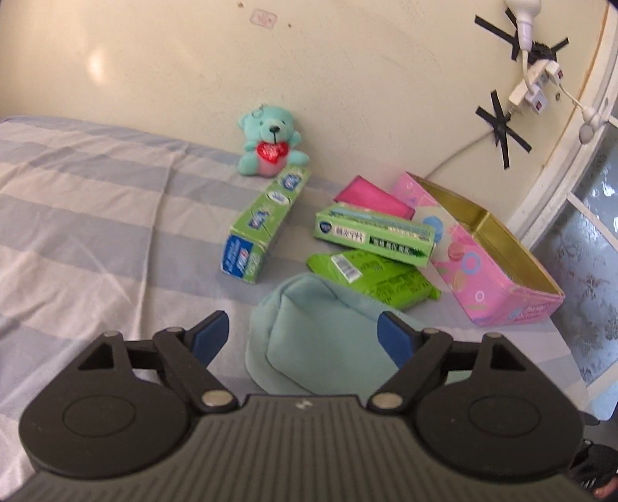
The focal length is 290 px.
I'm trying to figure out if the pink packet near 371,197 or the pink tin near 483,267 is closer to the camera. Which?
The pink tin

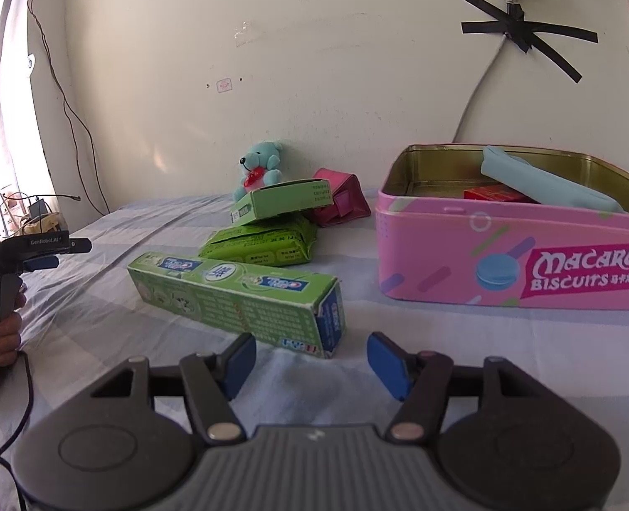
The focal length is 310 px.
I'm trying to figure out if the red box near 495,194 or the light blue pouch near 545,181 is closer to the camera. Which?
The light blue pouch

